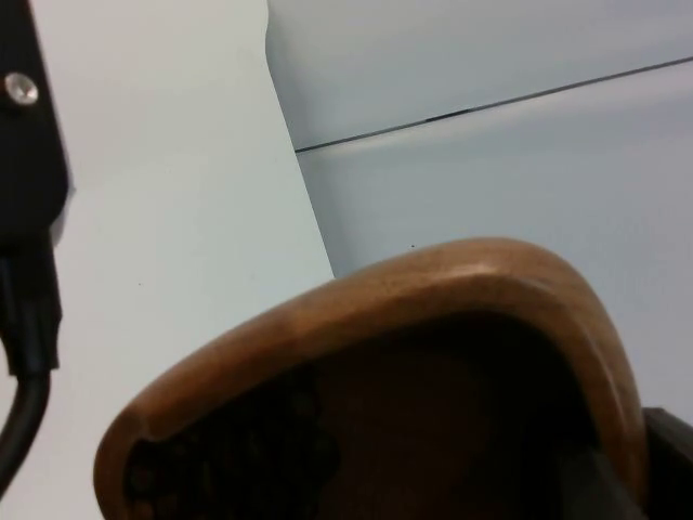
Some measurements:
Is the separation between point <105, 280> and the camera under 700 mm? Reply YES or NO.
YES

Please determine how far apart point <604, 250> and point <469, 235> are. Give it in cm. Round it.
Roughly 11 cm.

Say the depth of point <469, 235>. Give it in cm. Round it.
Somewhere near 58 cm.

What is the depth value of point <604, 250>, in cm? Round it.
Approximately 53 cm.

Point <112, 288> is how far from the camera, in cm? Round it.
43 cm from the camera.

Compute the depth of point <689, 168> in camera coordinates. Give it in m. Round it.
0.47 m from the camera.

